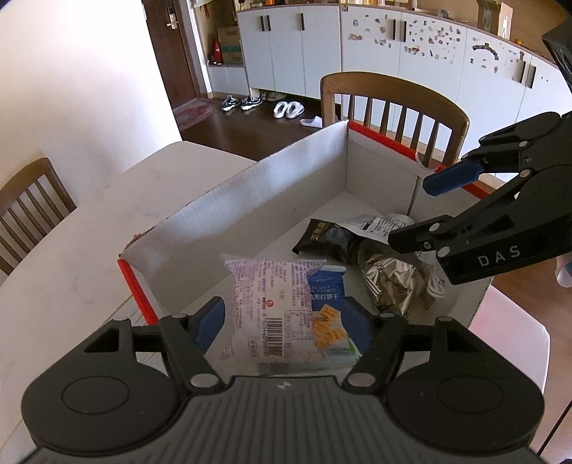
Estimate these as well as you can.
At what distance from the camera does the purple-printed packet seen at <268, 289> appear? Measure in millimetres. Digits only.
176
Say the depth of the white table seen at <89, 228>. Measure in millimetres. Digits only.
368
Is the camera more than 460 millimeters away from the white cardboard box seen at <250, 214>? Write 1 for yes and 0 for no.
0
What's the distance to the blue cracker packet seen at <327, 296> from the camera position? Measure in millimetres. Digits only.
214
